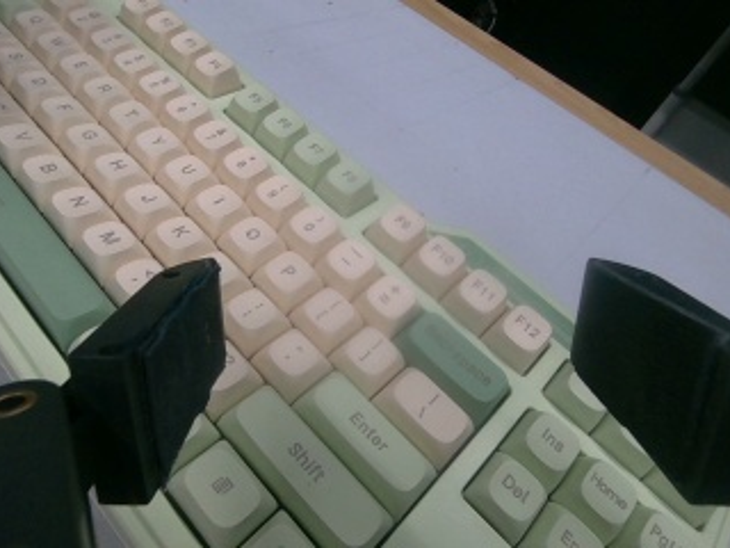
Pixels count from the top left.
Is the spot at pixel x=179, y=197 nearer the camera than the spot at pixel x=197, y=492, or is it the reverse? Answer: spot at pixel x=197, y=492
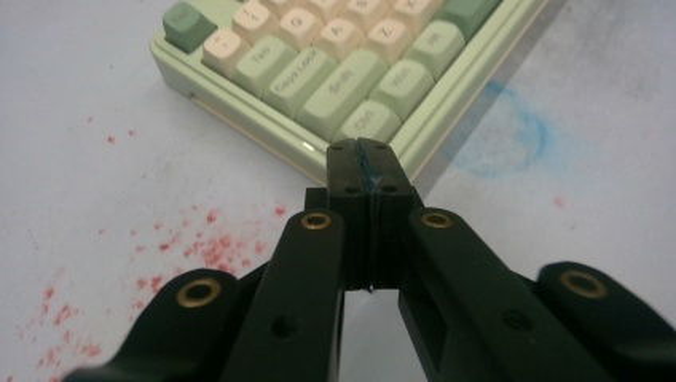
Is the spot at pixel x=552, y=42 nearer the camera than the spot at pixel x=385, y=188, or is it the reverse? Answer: spot at pixel x=385, y=188
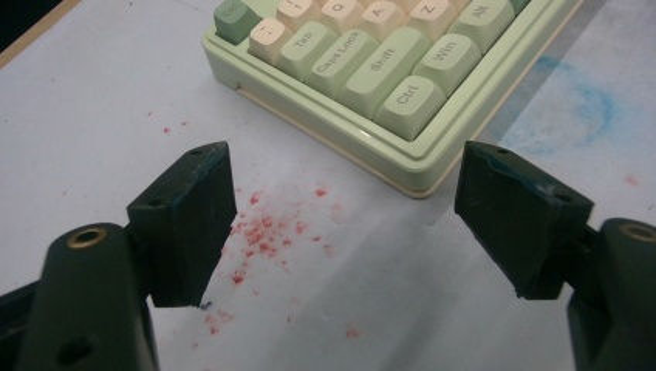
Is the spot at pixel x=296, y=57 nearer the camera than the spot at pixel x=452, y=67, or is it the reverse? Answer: spot at pixel x=452, y=67
